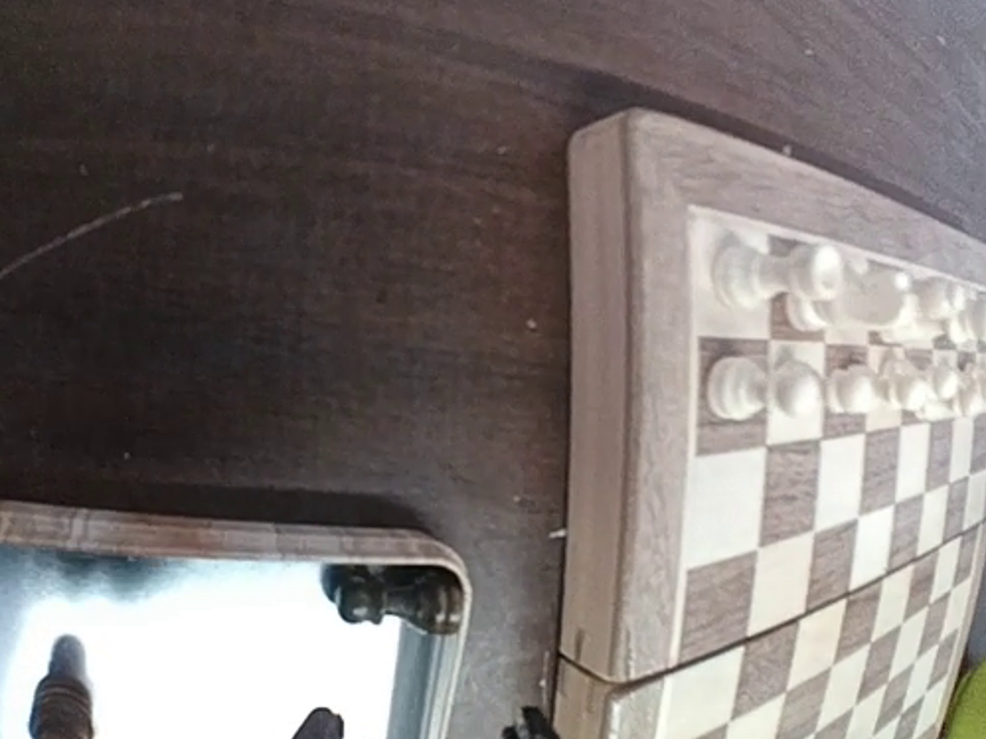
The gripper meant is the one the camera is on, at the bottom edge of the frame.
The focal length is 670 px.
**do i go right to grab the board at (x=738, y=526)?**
Yes

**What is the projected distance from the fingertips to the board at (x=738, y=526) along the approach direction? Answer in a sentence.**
The fingertips would come level with the board at (x=738, y=526) after a forward move of 7.4 centimetres.

